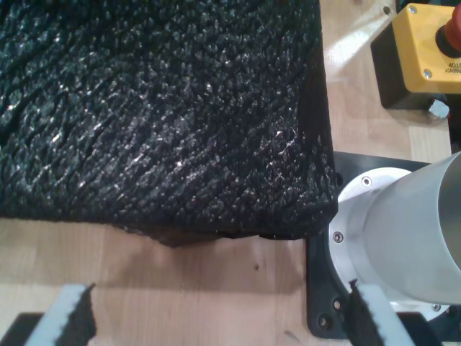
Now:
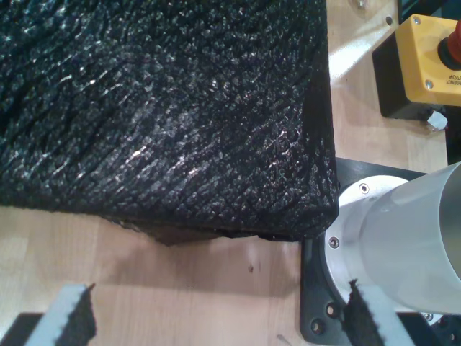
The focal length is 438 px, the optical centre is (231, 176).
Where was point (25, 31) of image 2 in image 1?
[21, 46]
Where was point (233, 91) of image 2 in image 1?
[227, 93]
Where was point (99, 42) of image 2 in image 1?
[93, 53]
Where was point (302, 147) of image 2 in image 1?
[299, 146]
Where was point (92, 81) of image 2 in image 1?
[88, 92]
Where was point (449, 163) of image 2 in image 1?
[453, 152]
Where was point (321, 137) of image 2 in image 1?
[318, 134]
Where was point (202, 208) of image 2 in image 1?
[201, 212]
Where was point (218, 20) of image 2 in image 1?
[210, 23]
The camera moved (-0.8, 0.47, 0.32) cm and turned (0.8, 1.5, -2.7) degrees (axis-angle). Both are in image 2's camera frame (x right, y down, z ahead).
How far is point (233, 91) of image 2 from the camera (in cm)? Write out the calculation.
Same point in image 1: (227, 93)
Lens distortion: small
Without the rotation = (227, 93) rotated by (-0.8, -1.5, 2.7) degrees = (219, 99)
Shift in x = 219 - 233 = -14 px
Pixels from centre = 219 - 231 = -12 px
Depth = (focal length * move right - pixels from centre * move ahead) / shift = (438 * (-0.8) - (-12) * 0.32) / (-14) = (-350.4 - (-3.84)) / (-14) = -346.56 / (-14) = 24.8 cm
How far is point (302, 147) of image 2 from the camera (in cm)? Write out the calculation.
Same point in image 1: (299, 146)
Lens distortion: small
Without the rotation = (299, 146) rotated by (-0.8, -1.5, 2.7) degrees = (288, 155)
Shift in x = 288 - 302 = -14 px
Pixels from centre = 288 - 231 = 57 px
Depth = (focal length * move right - pixels from centre * move ahead) / shift = (438 * (-0.8) - 57 * 0.32) / (-14) = (-350.4 - 18.24) / (-14) = -368.64 / (-14) = 26.3 cm
